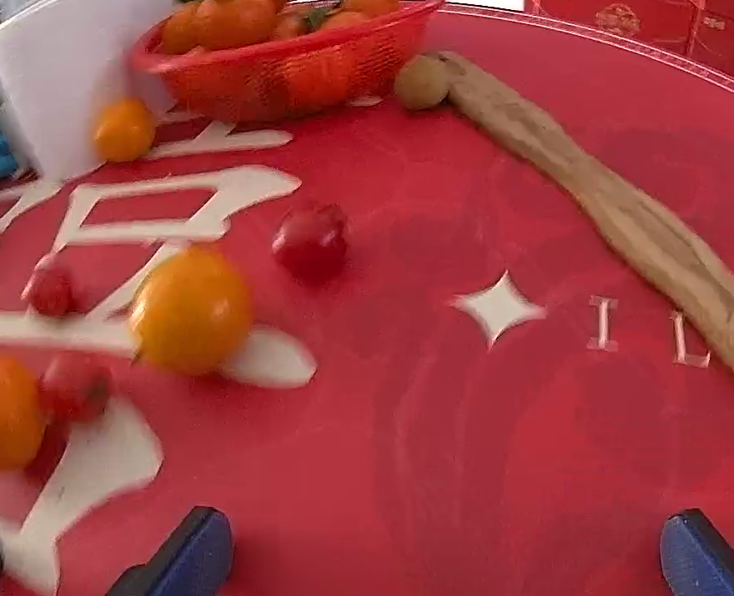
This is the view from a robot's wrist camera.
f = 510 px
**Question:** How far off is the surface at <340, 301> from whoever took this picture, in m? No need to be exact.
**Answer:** 0.16 m

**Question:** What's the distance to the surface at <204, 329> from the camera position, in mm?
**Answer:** 128 mm

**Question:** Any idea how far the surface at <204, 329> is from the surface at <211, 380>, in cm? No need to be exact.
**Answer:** 2 cm

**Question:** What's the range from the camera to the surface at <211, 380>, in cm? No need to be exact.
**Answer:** 14 cm

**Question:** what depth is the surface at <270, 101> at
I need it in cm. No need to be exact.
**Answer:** 22 cm

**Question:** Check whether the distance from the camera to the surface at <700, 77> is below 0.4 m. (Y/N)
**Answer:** Y

